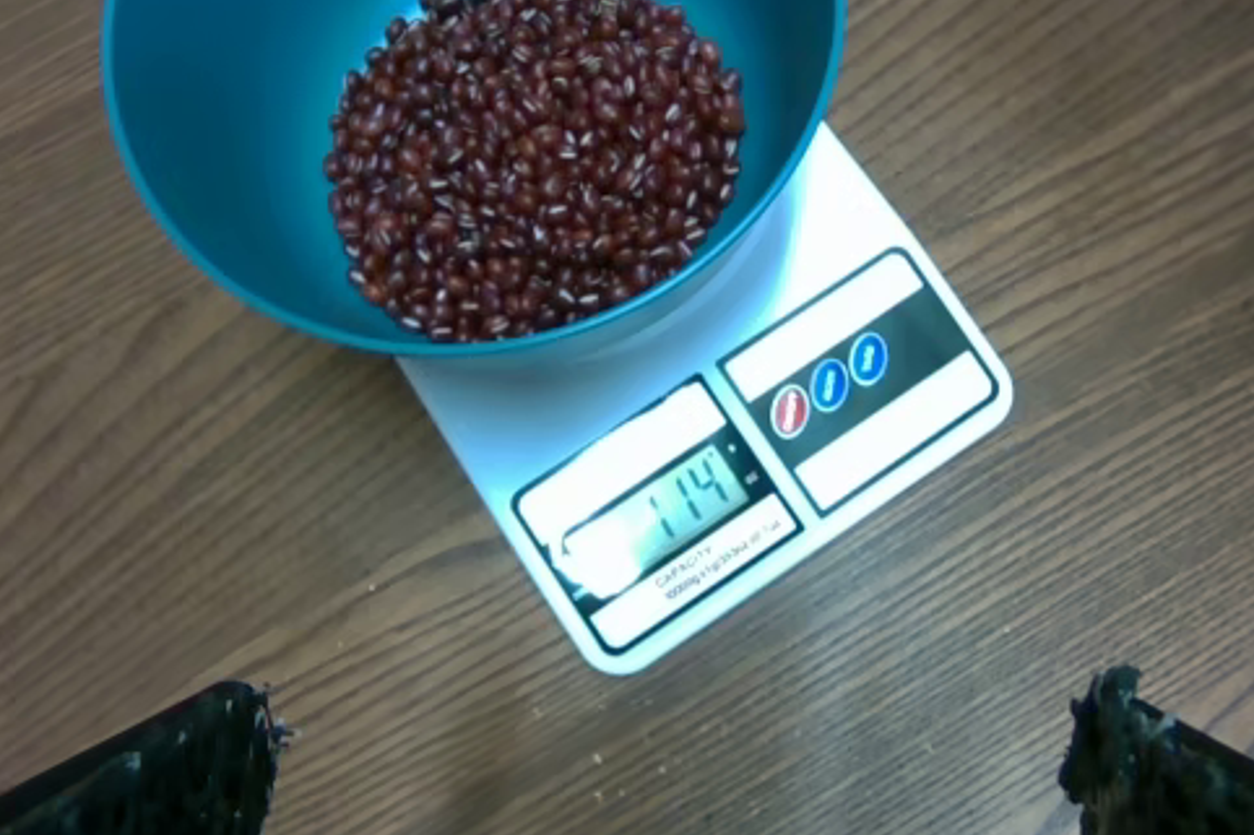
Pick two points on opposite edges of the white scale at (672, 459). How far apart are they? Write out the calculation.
Real size ≈ 15.3 cm
Edge pixels: (500, 529), (928, 255)
Size in pixels = √((928 - 500)² + (529 - 255)²) = 508 px
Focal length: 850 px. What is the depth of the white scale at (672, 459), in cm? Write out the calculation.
Distance from the camera = focal length × real size / size in pixels = 850 × 15.3 / 508 = 25.6 cm
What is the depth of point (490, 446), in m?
0.250
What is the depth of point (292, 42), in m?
0.237
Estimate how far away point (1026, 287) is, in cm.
27.6
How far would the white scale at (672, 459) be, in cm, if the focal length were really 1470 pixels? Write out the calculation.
Distance from the camera = focal length × real size / size in pixels = 1470 × 15.3 / 508 = 44.3 cm
